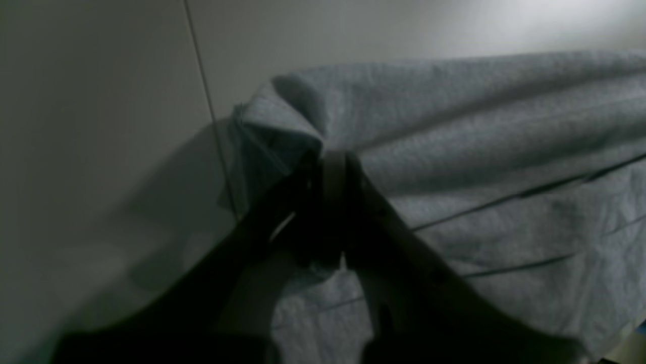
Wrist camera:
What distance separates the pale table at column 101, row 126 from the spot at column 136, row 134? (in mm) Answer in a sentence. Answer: The segment joining the pale table at column 101, row 126 and the spot at column 136, row 134 has a length of 15 mm.
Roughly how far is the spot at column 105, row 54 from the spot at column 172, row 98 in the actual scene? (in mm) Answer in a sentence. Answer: distance from the spot at column 105, row 54 to the spot at column 172, row 98 is roughly 35 mm
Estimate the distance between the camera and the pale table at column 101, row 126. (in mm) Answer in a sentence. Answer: From where the picture was taken, the pale table at column 101, row 126 is about 127 mm away.
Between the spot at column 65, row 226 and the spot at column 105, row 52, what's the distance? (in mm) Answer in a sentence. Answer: Measured point to point, the spot at column 65, row 226 and the spot at column 105, row 52 are 83 mm apart.
